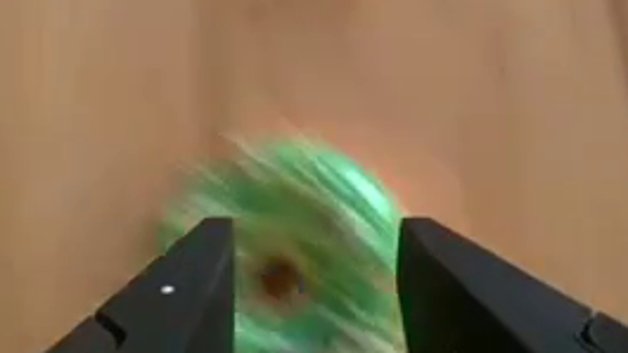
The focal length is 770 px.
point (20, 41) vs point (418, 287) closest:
Point (418, 287).
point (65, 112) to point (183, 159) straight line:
3 cm.
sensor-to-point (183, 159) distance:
15 cm.
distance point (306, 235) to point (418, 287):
4 cm.
